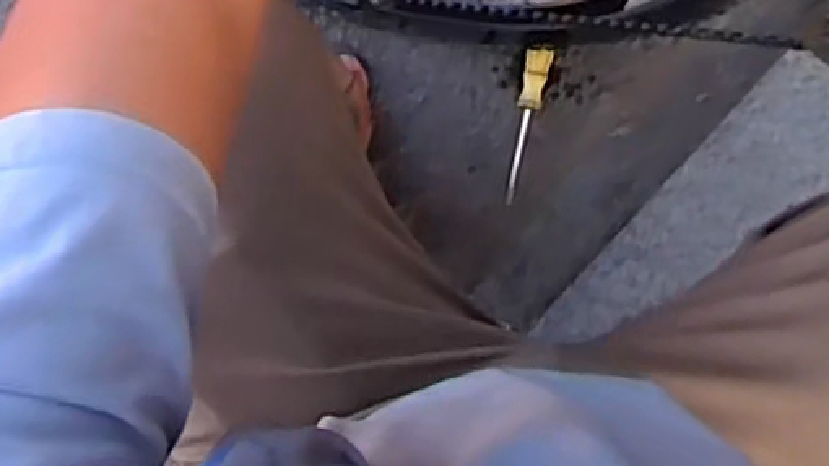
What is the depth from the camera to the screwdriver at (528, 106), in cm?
98.5
